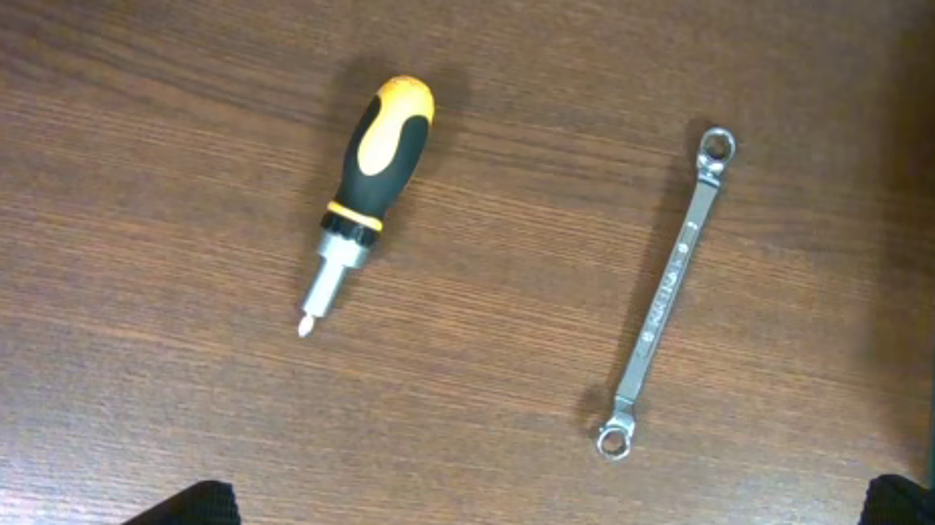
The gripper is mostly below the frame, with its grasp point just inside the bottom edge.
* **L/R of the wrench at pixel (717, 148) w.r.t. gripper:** Right.
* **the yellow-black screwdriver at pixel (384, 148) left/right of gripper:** Left.
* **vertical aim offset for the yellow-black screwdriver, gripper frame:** 0.1 in up.
